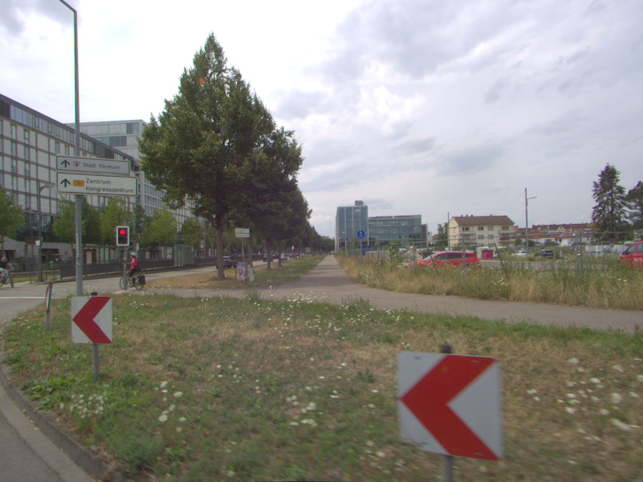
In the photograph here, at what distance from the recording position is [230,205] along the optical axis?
21744mm

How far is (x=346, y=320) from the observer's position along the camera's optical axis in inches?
350

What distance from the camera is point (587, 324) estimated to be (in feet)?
28.4

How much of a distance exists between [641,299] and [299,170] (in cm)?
1723

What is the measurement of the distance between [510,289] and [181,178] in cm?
1721

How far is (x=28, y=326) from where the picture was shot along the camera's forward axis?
7612 mm

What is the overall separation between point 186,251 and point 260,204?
32.5 m

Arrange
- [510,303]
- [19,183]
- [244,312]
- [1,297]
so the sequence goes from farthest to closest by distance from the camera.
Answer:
1. [19,183]
2. [1,297]
3. [510,303]
4. [244,312]

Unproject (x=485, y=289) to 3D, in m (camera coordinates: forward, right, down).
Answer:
(12.71, 5.13, 1.48)

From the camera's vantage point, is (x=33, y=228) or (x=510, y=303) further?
(x=33, y=228)

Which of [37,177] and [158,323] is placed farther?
[37,177]

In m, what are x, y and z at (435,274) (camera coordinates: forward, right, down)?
(16.18, 4.54, 1.30)

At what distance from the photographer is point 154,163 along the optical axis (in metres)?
20.2

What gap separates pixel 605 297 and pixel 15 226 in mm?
44641

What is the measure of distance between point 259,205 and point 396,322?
14.5 m

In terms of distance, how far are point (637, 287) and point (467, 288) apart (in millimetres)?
4323

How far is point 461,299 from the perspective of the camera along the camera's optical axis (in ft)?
41.6

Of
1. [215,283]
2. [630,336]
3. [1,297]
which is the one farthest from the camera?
[215,283]

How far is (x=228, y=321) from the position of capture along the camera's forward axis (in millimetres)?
9096

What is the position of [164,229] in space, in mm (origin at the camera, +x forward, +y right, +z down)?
(45012, -18346, -1250)

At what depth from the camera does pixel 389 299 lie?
529 inches

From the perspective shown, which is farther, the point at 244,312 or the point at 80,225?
the point at 80,225

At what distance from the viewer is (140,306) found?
11173 mm
